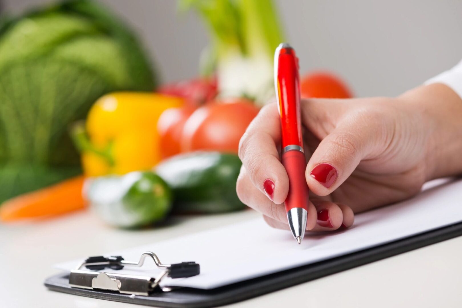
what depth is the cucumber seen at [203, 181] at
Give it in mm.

729 millimeters

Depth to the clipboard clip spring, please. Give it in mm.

451 millimeters

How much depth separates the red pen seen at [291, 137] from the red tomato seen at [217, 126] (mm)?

357 millimeters

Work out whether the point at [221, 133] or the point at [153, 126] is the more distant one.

the point at [153, 126]

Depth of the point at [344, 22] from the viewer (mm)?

1169 millimeters

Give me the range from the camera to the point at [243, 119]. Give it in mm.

838 millimeters

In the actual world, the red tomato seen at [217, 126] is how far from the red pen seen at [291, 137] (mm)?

361 millimeters

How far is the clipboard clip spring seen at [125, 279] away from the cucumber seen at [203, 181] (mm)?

284 millimeters

